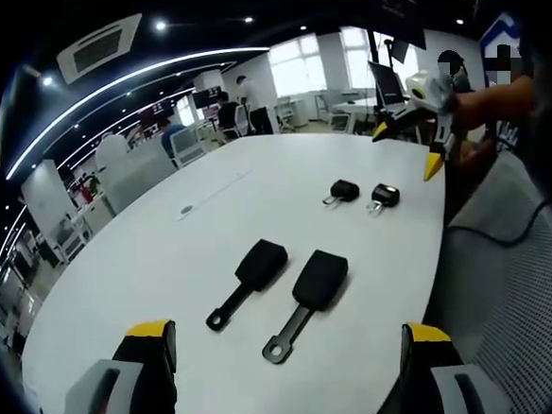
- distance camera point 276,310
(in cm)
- 23.8 centimeters
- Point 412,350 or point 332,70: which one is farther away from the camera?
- Point 332,70
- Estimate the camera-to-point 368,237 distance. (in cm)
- 30.3 centimeters
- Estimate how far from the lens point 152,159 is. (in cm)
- 103.3 centimeters
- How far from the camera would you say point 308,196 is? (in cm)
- 44.5 centimeters
